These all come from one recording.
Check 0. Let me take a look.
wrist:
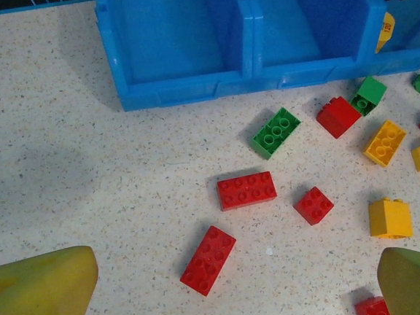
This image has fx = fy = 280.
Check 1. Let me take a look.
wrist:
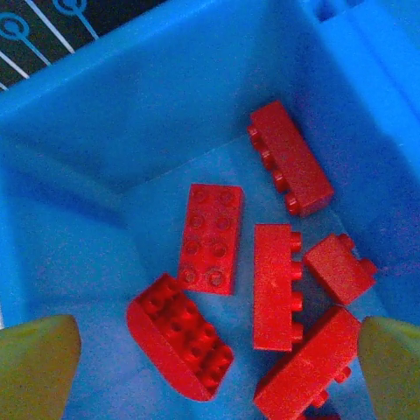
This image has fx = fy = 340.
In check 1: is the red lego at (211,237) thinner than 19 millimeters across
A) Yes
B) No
B
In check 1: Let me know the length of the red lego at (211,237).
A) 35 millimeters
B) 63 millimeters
B
